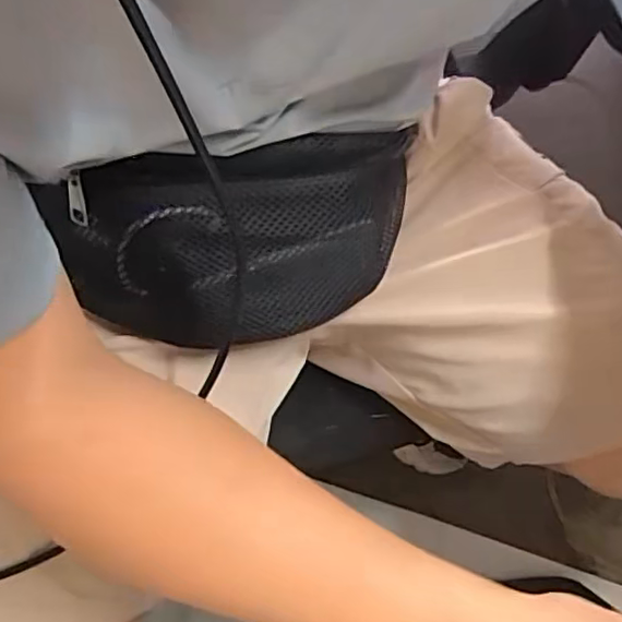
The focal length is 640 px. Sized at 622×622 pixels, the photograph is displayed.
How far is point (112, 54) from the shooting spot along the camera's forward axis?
279 mm

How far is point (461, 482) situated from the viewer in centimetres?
90.7

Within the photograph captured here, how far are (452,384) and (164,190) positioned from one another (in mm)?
250

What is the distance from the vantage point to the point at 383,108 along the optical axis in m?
0.391

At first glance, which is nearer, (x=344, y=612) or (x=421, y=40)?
(x=344, y=612)

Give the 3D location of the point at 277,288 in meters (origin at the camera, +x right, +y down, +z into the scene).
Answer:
(-0.021, -0.013, 0.413)

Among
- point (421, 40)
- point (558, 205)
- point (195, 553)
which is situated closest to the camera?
point (195, 553)

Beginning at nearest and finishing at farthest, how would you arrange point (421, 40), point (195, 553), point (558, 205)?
point (195, 553), point (421, 40), point (558, 205)

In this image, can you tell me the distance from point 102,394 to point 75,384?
0.040 feet

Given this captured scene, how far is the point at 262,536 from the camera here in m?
0.278

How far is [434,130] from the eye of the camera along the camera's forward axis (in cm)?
46.8

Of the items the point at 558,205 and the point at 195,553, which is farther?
the point at 558,205

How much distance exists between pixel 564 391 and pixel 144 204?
310 mm

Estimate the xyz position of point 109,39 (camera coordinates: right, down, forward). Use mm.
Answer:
(-83, -111, 274)

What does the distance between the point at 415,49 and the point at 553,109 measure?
0.819 metres

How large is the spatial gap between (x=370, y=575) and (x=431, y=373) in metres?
0.223

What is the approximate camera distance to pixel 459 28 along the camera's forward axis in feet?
1.047

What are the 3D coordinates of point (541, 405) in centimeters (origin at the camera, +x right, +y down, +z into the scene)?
(16.7, 6.9, 45.6)

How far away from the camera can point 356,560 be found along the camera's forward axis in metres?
0.281

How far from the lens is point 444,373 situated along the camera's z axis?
1.560 ft

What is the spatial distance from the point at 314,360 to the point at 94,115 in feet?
0.895

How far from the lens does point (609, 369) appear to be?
1.452 feet

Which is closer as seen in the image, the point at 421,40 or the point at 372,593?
the point at 372,593
